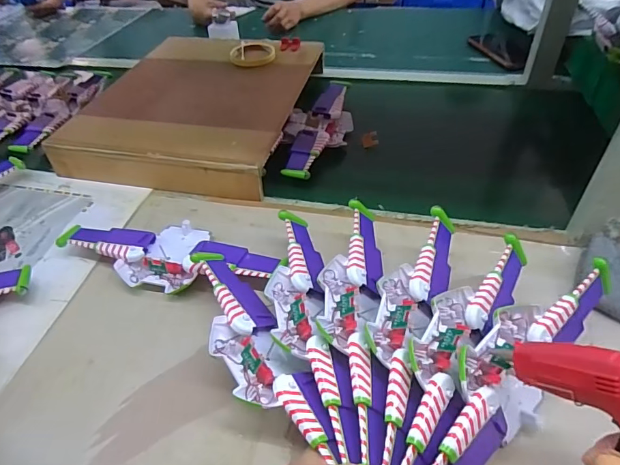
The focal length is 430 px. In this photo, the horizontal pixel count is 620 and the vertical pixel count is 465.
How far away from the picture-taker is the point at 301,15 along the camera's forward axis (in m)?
1.187

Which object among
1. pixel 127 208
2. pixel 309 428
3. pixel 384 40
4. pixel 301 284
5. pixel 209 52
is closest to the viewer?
pixel 309 428

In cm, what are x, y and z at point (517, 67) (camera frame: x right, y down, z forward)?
(41.6, -33.2, 89.6)

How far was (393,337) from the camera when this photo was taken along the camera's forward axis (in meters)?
0.393

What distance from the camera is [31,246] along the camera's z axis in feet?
1.925

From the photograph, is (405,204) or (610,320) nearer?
(610,320)

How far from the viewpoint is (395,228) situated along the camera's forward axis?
22.84 inches

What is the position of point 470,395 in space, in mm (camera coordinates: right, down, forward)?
(124, 126, 338)

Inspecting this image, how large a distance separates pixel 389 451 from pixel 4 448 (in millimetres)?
349

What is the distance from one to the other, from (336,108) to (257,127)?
17.0 cm

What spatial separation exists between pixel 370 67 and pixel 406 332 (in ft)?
2.334

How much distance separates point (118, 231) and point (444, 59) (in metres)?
0.762

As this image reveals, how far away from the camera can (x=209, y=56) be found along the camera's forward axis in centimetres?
87.1

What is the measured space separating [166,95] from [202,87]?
6.6 centimetres

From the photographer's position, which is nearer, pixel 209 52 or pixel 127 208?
pixel 127 208

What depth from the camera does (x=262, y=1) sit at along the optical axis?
1.437 metres

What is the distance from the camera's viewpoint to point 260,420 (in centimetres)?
40.2

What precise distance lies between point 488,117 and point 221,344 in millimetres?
796

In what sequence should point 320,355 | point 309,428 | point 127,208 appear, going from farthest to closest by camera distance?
point 127,208, point 320,355, point 309,428

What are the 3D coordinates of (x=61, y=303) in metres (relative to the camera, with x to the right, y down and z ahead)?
(-0.302, 0.087, 0.512)

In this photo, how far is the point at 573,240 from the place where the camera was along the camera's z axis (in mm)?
542

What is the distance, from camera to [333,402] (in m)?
0.355

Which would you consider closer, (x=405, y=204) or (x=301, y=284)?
(x=301, y=284)
